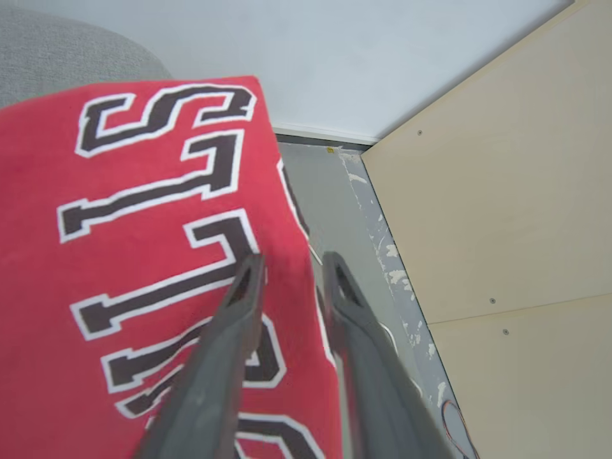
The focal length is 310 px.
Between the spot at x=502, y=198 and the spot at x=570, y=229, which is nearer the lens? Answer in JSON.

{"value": "spot at x=570, y=229"}

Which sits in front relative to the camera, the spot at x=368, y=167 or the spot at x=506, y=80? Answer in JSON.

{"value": "spot at x=506, y=80"}

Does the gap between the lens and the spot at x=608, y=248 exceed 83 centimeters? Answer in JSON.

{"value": false}

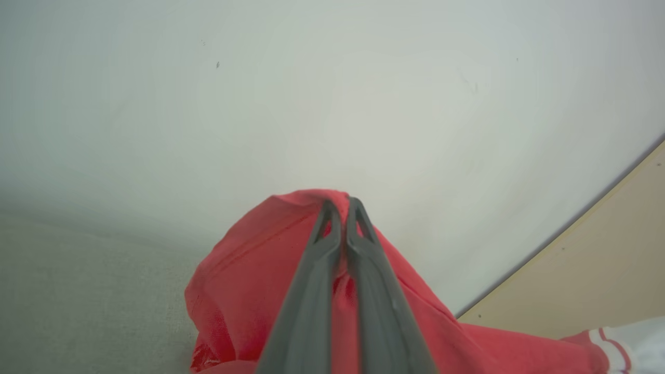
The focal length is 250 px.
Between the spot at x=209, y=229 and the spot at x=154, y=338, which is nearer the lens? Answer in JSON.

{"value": "spot at x=154, y=338"}

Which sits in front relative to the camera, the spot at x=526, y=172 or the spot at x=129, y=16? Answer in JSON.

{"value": "spot at x=129, y=16"}

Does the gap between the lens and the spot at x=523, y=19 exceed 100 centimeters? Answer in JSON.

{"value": false}

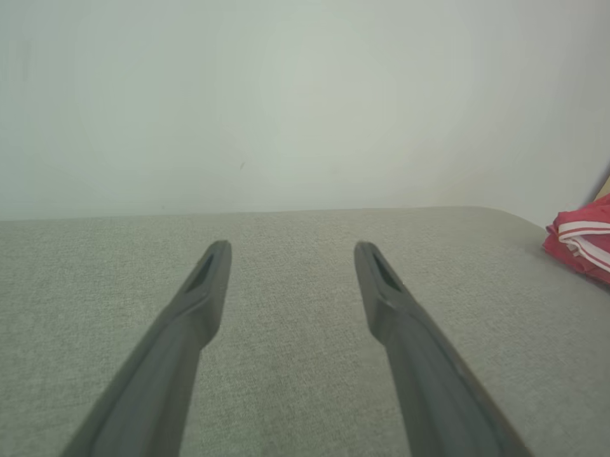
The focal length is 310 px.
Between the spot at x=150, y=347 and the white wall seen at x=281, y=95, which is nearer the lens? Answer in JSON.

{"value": "spot at x=150, y=347"}

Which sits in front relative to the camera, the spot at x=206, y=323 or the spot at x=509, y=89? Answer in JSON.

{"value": "spot at x=206, y=323"}

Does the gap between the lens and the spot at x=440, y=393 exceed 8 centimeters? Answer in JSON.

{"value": false}

